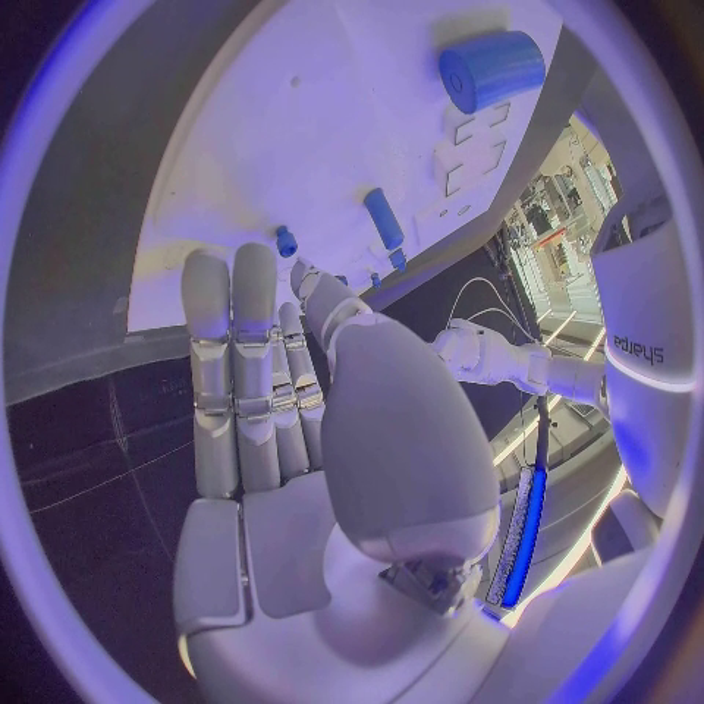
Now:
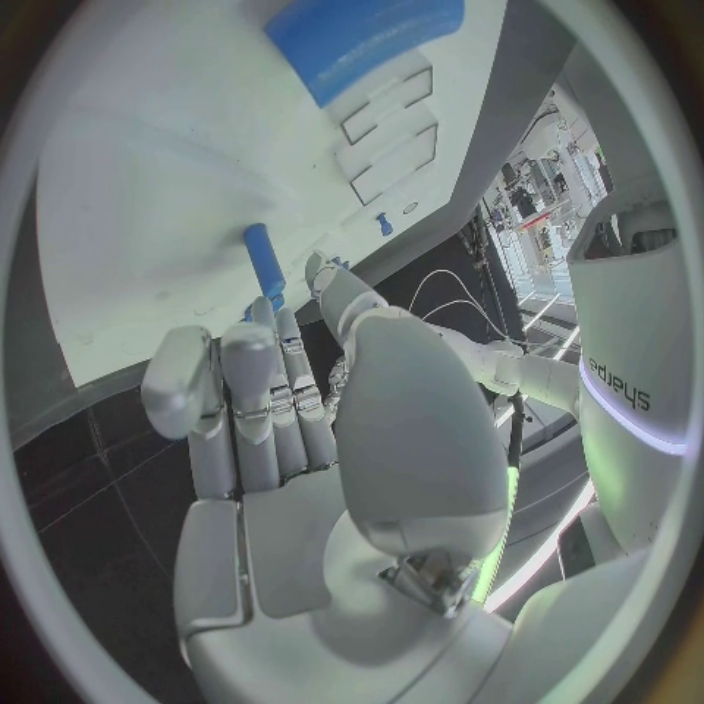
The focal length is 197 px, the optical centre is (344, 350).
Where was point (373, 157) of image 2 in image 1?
[464, 158]
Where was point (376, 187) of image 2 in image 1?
[458, 182]
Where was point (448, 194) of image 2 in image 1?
[488, 202]
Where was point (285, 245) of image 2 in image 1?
hidden
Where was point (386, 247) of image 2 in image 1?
[435, 247]
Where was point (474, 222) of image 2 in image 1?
[499, 235]
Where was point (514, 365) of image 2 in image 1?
[544, 366]
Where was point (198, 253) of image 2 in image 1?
[322, 199]
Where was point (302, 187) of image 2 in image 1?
[409, 170]
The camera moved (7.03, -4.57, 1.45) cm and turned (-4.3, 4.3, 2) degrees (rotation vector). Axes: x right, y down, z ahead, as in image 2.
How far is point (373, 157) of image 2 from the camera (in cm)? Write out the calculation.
Same point in image 1: (464, 158)
Lens distortion: too large to triangulate
Depth: about 10.1 cm
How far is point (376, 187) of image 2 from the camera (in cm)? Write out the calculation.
Same point in image 1: (458, 182)
Lens distortion: too large to triangulate
Depth: about 12.7 cm
